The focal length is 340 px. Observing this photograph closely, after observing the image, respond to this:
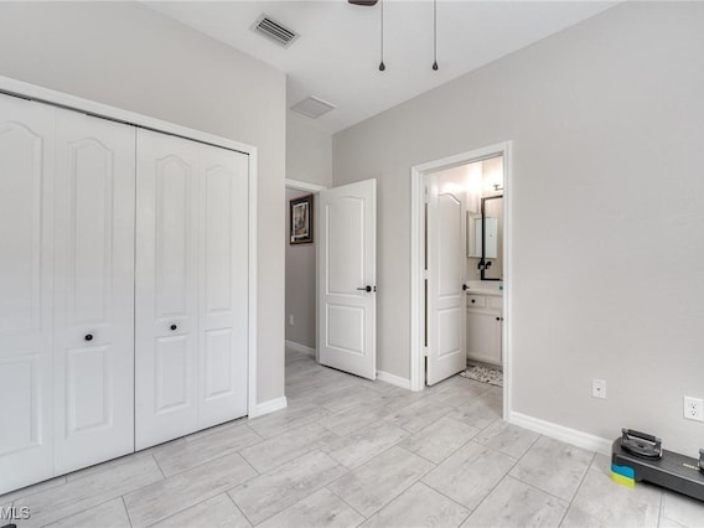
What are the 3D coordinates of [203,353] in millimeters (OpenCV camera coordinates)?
(-1075, 650, 2391)

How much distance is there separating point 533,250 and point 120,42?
3070 millimetres

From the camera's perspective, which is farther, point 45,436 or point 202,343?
point 202,343

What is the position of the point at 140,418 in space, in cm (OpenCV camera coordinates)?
(-135, 99, 210)

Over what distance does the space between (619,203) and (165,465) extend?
3.21 m

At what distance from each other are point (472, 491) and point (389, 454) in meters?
0.53

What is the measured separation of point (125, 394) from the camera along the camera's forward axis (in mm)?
2037

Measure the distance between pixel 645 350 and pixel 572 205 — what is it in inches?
39.0

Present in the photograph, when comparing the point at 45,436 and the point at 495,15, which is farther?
the point at 495,15

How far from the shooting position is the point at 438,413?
9.07ft

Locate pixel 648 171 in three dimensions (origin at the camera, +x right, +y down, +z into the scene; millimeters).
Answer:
(1764, -550, 2066)

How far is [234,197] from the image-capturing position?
2.54 m

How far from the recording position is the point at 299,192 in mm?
4629

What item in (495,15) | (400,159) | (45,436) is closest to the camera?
(45,436)

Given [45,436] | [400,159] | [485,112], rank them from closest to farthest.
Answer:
[45,436] < [485,112] < [400,159]

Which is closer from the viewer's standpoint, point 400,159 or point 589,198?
point 589,198

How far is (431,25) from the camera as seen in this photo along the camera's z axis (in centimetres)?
232

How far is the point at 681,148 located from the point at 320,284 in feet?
10.3

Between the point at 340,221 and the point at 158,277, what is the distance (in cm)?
203

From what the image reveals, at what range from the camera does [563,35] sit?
2376mm

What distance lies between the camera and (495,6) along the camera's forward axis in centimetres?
217

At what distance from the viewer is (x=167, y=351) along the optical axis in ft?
7.29

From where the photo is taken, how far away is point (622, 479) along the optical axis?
188 centimetres
